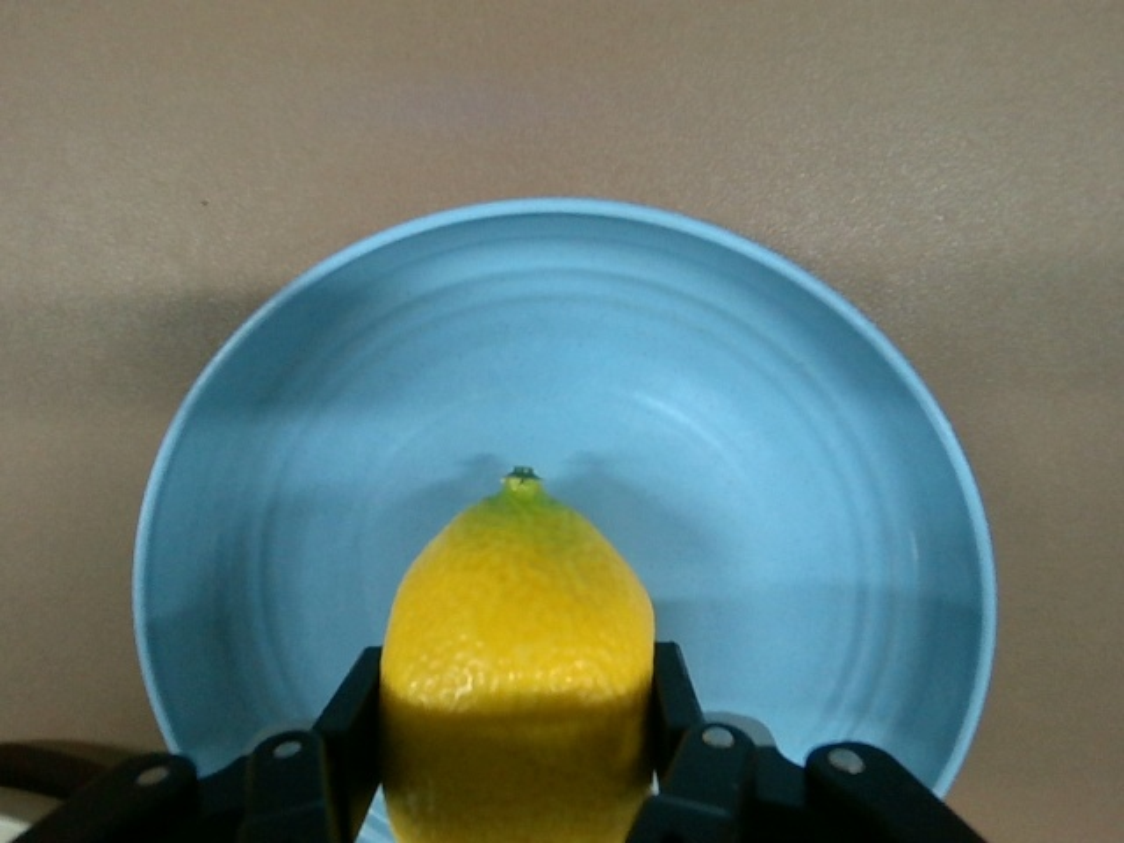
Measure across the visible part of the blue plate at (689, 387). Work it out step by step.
True span ≈ 18.4 cm
Edges: (151, 477), (980, 503)
Span in the image = √((980 - 151)² + (503 - 477)²) = 829 px
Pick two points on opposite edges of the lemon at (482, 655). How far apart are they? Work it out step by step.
True span ≈ 5.2 cm
Edges: (383, 655), (652, 655)
Span in the image = 652 - 383 = 269 px
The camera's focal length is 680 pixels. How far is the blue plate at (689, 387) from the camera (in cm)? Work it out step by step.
Depth = focal length · true span / span in the image = 680 · 18.4 / 829 = 15.1 cm
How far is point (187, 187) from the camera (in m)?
0.167
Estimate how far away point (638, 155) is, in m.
0.161
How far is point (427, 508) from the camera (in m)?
0.174
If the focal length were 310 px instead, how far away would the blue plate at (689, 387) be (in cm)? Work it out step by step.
Depth = focal length · true span / span in the image = 310 · 18.4 / 829 = 6.9 cm
